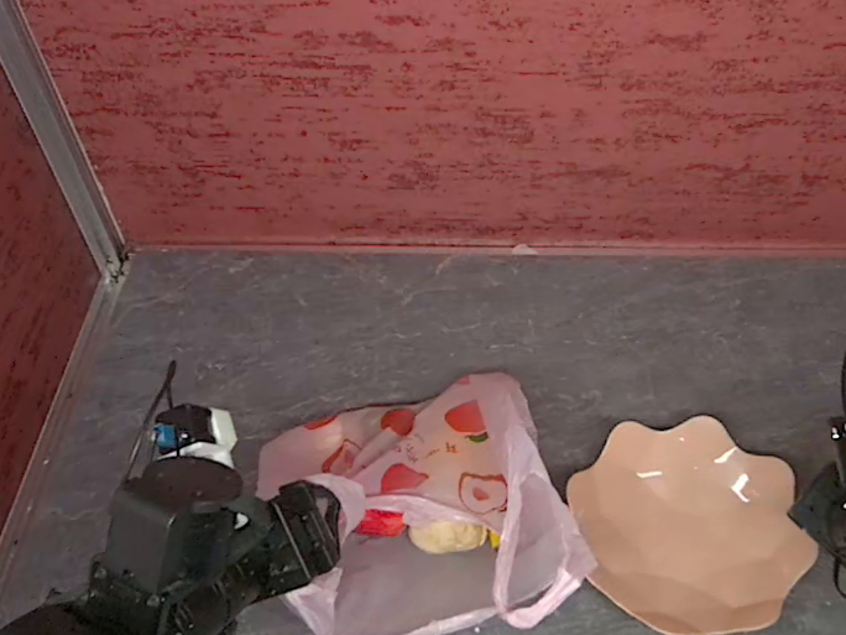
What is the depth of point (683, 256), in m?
1.25
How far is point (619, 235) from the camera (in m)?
1.26
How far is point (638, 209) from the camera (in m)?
1.22
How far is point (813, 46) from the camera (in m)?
1.02
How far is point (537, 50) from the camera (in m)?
1.02
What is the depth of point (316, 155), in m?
1.15
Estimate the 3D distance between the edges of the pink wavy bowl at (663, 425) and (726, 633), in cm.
22.7
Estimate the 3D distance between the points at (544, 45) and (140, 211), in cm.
60.5
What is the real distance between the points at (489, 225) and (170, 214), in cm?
43.8
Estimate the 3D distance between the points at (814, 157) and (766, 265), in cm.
15.9
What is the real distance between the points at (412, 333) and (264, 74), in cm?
35.9
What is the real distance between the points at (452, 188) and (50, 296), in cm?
52.6
